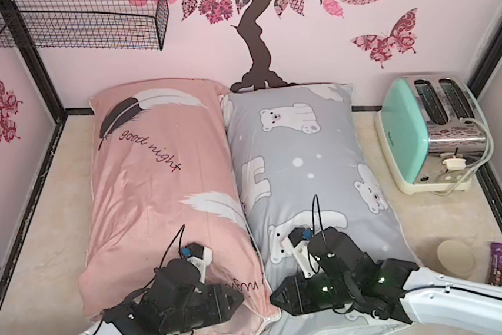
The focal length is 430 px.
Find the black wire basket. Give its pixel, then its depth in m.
(104, 5), 0.980 m
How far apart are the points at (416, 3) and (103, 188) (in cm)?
86.8
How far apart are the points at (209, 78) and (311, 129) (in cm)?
38.0
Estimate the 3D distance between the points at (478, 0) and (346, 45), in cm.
33.6
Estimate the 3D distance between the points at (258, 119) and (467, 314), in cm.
61.2
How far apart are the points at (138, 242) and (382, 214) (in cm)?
48.9
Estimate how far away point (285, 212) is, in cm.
85.2
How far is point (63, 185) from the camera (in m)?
1.08
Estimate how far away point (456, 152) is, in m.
0.95
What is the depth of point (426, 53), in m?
1.17
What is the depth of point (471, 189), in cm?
104.5
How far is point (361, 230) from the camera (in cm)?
82.7
